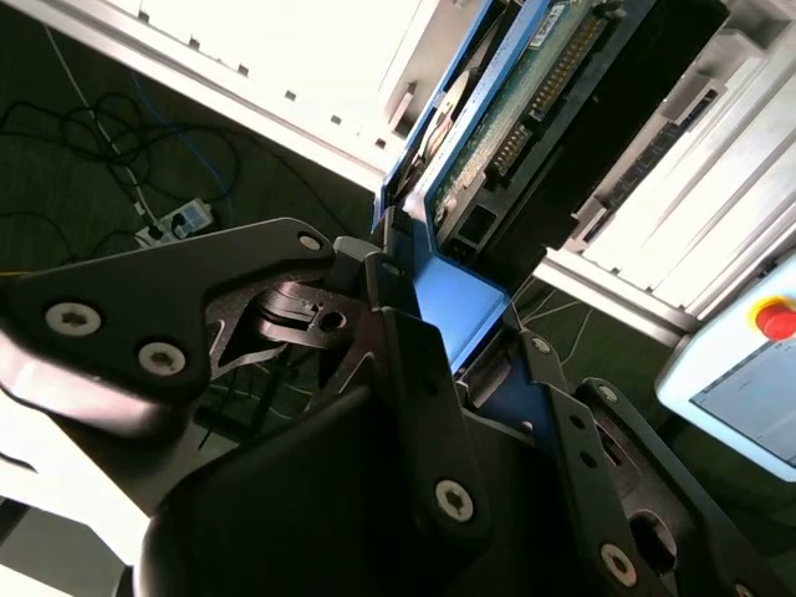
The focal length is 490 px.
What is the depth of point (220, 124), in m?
1.22
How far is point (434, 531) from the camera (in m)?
0.06
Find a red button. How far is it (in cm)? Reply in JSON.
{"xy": [775, 320], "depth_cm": 39.9}
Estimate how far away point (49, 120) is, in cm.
123.1
